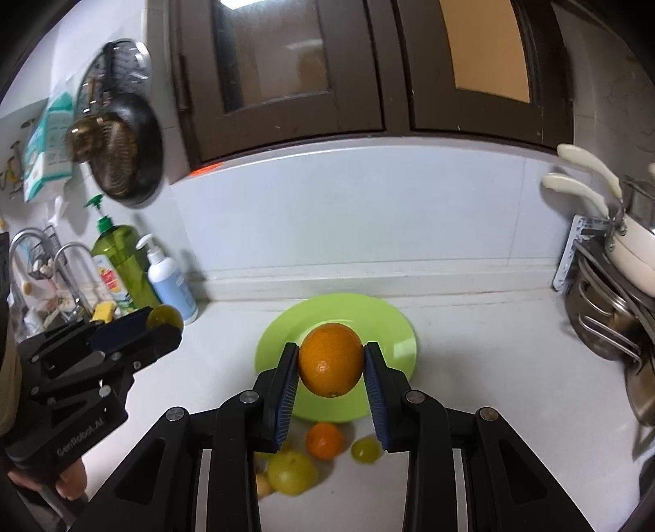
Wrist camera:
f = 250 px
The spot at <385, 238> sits three hundred eighty-eight millimetres from the camera.
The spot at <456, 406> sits two hundred fifty-three millimetres from the camera.
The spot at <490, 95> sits two hundred sixty-nine millimetres from the camera.
